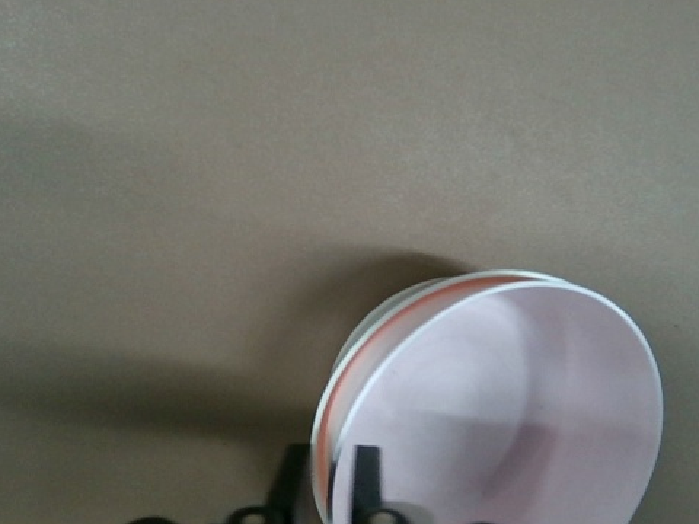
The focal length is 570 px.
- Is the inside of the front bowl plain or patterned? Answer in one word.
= Plain
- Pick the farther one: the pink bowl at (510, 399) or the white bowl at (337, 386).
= pink bowl
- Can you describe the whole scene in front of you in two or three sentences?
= Nested round bowls, the front one pale pink inside and the one behind it showing an orange-pink inside, are at the lower right on a plain brownish-beige surface. My dark gripper fingers are at the bottom edge, on either side of the bowls' left rims. Soft shadows stretch across the surface to the left, and the rest of it is empty.
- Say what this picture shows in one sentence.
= It shows my dark gripper at the rims of some nested, pale pinkish bowls on a plain brownish-beige surface.
